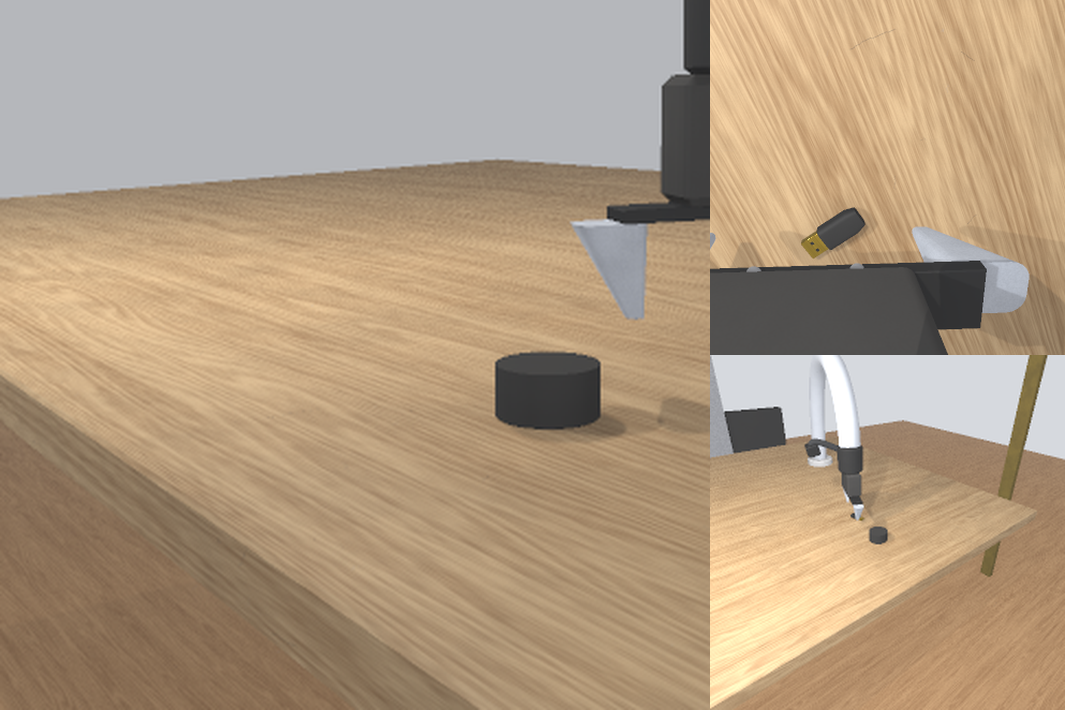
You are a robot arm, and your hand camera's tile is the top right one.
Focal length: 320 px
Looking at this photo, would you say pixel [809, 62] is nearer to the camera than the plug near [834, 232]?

yes

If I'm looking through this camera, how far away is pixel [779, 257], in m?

Roughly 0.189 meters.

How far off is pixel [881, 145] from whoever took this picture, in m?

About 0.177 meters.

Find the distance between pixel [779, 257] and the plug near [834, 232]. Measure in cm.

Looks like 4.1 centimeters.

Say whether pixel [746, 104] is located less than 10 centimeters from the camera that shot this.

no

